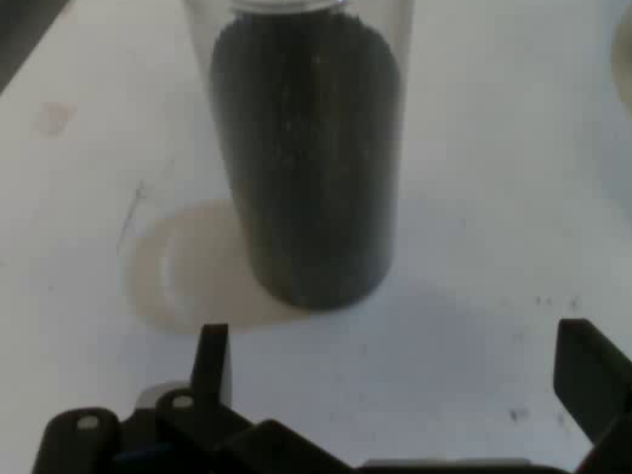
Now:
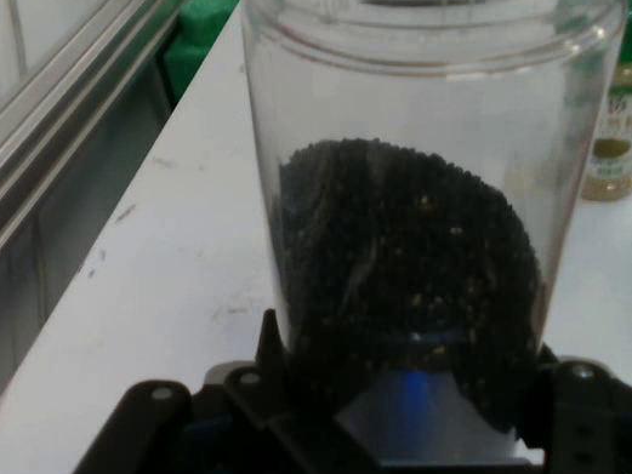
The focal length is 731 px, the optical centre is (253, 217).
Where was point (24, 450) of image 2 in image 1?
[94, 33]
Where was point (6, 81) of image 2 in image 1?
out of view
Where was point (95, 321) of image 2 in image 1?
out of view
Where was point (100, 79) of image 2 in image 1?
out of view
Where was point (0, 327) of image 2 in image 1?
out of view
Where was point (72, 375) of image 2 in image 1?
out of view
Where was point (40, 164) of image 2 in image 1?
out of view
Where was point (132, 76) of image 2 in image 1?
out of view
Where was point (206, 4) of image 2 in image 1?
out of view
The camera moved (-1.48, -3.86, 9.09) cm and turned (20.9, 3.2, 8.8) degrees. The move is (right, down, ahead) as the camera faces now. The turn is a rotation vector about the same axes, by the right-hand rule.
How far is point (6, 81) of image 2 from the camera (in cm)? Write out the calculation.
Same point in image 1: out of view, so can't triangulate
Depth ≈ 70.6 cm
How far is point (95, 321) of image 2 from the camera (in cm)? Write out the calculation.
Same point in image 1: out of view, so can't triangulate
Depth ≈ 39.7 cm
